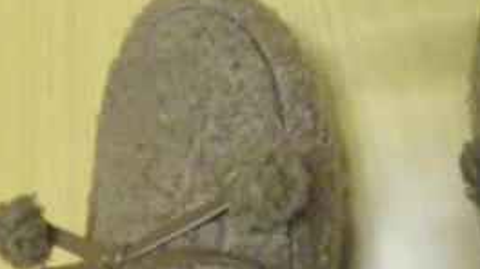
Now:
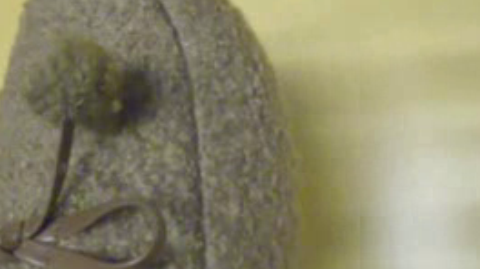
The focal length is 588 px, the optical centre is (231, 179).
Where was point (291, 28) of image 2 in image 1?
[336, 63]
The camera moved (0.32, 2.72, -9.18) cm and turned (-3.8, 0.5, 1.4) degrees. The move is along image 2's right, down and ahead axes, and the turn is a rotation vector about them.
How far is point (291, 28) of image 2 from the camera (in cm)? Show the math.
Same point in image 1: (336, 63)
Lens distortion: too large to triangulate
Estimated depth ≈ 29.0 cm
